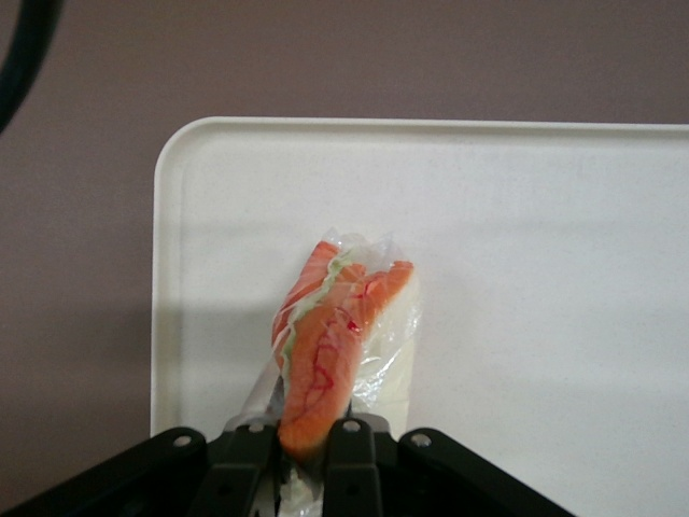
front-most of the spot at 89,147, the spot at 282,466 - the spot at 282,466
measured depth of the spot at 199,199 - 0.234 m
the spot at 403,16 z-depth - 0.233 m
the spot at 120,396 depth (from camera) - 0.239 m
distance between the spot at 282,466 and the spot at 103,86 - 0.233 m
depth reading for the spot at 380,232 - 0.231 m
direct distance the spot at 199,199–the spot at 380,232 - 0.103 m
